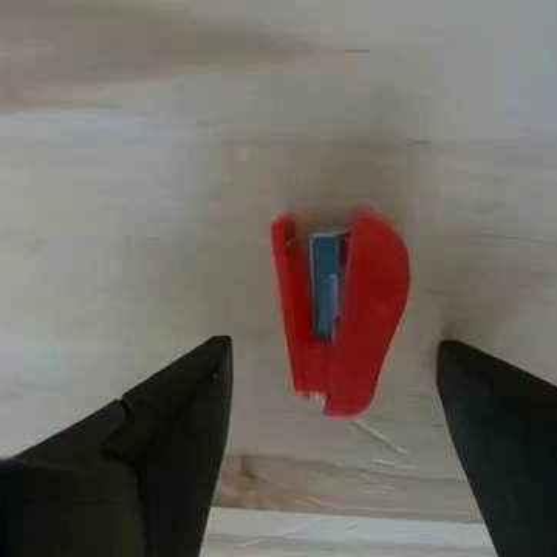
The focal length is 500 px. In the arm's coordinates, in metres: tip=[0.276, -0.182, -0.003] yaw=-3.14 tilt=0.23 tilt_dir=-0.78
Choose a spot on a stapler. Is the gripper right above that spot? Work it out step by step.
Stapler: at (338, 314)
Where the gripper would land: (345, 370)
Gap right in the image ≈ -0.001 m
Gap up in the image ≈ 0.016 m
Image right, in the arm's axes = (cos(yaw), sin(yaw)) = (cos(-3.14), sin(-3.14)) = (-1.000, -0.002)
Image up, in the arm's axes = (-sin(yaw), cos(yaw)) = (0.002, -1.000)
Move = gap right × image right + gap up × image up = -0.001 × (-1.000, -0.002) + 0.016 × (0.002, -1.000) = (0.001, -0.016) m
Target = tip + move = (0.276, -0.182) + (0.001, -0.016) = (0.277, -0.198) m
Length of the move = √(0.001² + (-0.016)²) = 0.016 m
Lined up (within 0.02 m)? 0.016 < 0.02, so yes
